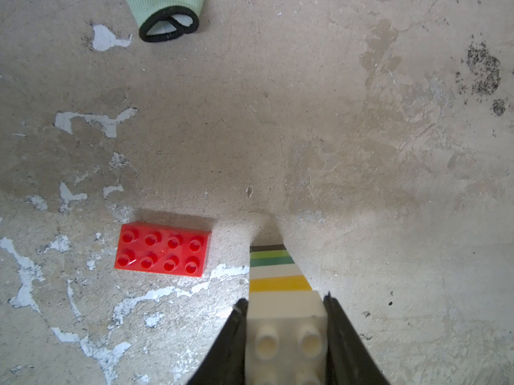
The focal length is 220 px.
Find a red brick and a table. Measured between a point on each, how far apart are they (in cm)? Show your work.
Red brick: at (163, 249), depth ≈ 16.8 cm
Table: at (417, 167), depth ≈ 23.1 cm
Offset in the image plane ≈ 24.3 cm
Depth offset = 23.1 − 16.8 = 6.3 cm
Straight-line distance = √(offset in the image plane² + depth offset²) = √(24.3² + 6.3²) = 25.1 cm
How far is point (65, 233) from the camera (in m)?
0.174
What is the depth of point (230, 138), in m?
0.198
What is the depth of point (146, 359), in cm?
18.1
